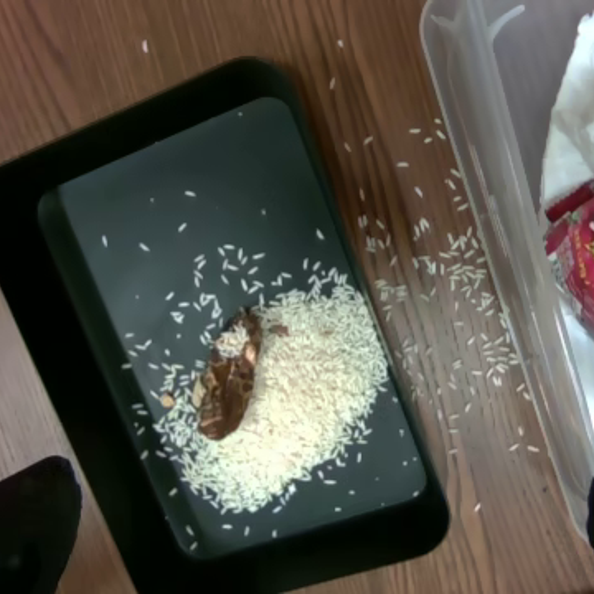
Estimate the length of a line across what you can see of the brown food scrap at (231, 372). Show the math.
Actual size ≈ 7.0 cm
Edges: (204, 435), (256, 317)
Apparent size = √((256 - 204)² + (435 - 317)²) = 129 px
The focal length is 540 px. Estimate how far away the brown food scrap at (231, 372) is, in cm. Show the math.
Distance from the camera = focal length × actual size / apparent size = 540 × 7.0 / 129 = 29.3 cm
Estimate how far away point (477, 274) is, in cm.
29.6
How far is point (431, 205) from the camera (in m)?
0.29
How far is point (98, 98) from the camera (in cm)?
30.2
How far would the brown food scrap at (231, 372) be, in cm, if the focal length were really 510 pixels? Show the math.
Distance from the camera = focal length × actual size / apparent size = 510 × 7.0 / 129 = 27.7 cm
